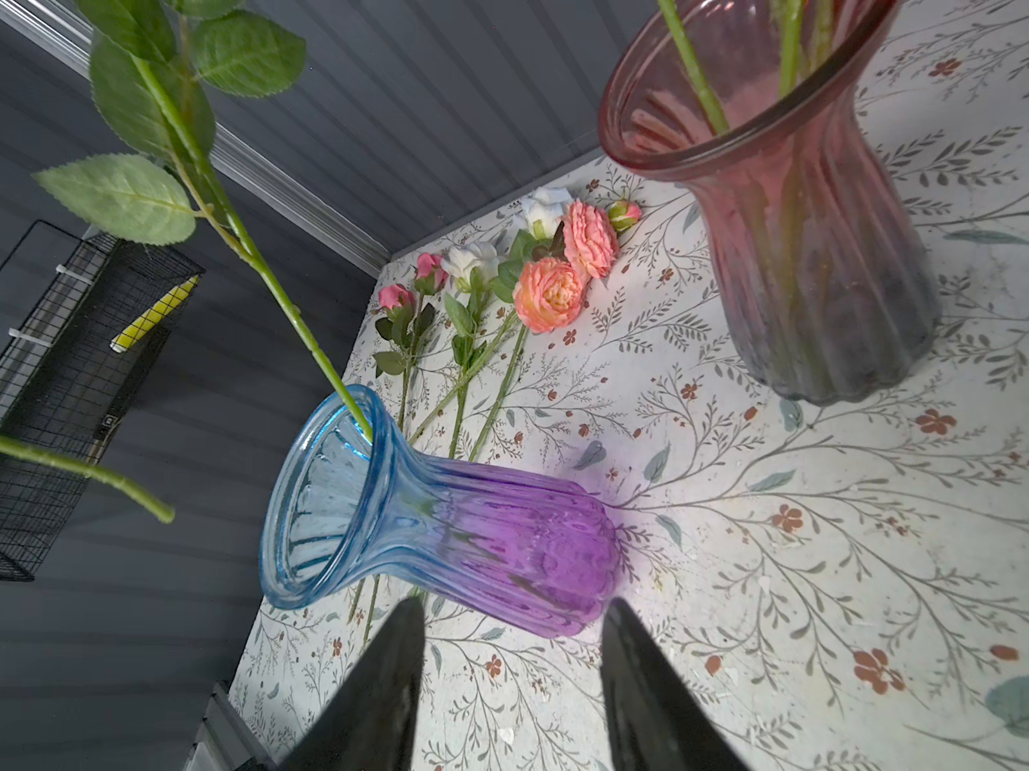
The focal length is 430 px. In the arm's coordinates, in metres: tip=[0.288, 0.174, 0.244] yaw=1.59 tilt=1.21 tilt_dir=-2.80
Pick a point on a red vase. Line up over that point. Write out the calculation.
Red vase: at (828, 295)
Where the gripper would land: (776, 670)
Offset right in the picture ~ 0.091 m
Offset up in the picture ~ 0.128 m
Picture right, in the arm's axes = (cos(yaw), sin(yaw)) = (cos(1.59), sin(1.59)) = (-0.019, 1.000)
Picture up, in the arm's axes = (-sin(yaw), cos(yaw)) = (-1.000, -0.019)
Move = offset right * picture right + offset up * picture up = 0.091 * (-0.019, 1.000) + 0.128 * (-1.000, -0.019) = (-0.130, 0.089) m
Target = tip + move = (0.288, 0.174) + (-0.130, 0.089) = (0.158, 0.263) m
Length of the move = sqrt((-0.130)**2 + 0.089**2) = 0.158 m
Lined up before the move (within 0.02 m)? 0.158 >= 0.02, so no
